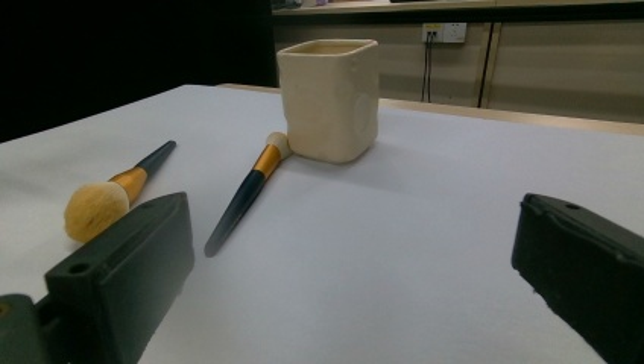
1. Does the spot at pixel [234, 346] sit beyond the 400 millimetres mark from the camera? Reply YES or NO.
NO
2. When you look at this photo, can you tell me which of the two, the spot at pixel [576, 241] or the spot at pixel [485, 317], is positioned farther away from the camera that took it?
the spot at pixel [485, 317]
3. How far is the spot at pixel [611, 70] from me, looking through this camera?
~1168 millimetres
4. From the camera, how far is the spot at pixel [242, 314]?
~192 millimetres
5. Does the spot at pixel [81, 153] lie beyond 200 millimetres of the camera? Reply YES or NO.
YES
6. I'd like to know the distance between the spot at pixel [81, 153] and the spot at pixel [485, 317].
~476 millimetres
